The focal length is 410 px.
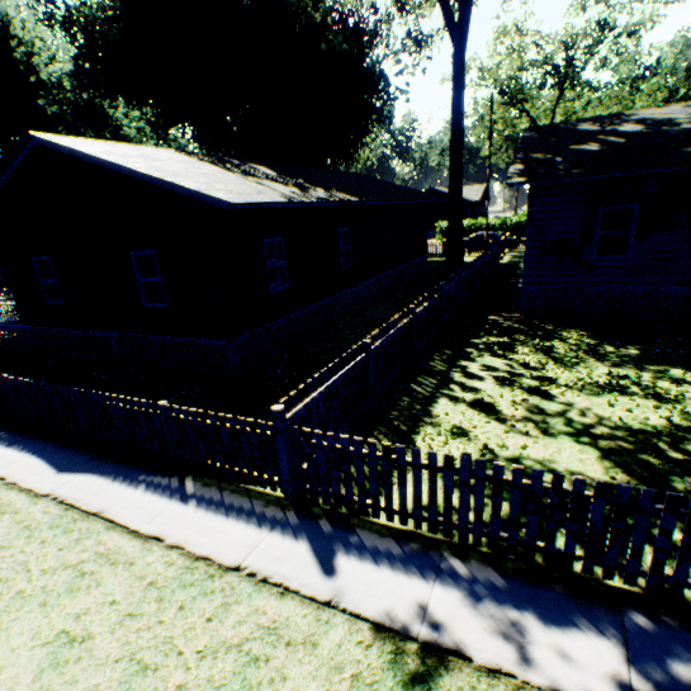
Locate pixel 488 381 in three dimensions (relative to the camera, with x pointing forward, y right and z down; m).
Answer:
(9.78, 3.46, 0.88)

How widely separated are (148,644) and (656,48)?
199ft

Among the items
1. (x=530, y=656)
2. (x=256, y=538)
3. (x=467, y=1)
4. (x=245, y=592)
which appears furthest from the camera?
(x=467, y=1)

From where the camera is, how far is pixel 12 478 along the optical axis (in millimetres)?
7081

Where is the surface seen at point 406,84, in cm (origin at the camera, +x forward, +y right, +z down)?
(3347, 482, -2055)

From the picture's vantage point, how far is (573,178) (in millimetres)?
12113

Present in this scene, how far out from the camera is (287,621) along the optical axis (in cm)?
405

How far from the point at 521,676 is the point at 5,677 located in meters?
4.85

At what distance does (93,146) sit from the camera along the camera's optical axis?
38.1ft

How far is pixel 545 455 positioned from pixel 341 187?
47.3 ft

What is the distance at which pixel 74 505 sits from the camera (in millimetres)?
6210

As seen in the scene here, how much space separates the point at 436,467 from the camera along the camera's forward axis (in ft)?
15.7

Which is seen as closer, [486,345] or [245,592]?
[245,592]

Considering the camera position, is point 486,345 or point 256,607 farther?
point 486,345

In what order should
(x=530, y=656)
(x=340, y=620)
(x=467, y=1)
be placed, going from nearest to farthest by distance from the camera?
(x=530, y=656) → (x=340, y=620) → (x=467, y=1)

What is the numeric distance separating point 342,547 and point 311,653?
4.45 ft

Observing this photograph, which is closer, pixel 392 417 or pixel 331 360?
pixel 392 417

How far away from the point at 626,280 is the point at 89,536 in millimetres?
15590

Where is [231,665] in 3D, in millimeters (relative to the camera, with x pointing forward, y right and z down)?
(3670, -1082, 3041)

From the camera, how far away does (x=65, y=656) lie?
3.87 meters

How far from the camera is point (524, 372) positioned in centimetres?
1013

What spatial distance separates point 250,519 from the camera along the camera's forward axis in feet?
18.4

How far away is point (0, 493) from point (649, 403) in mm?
12047
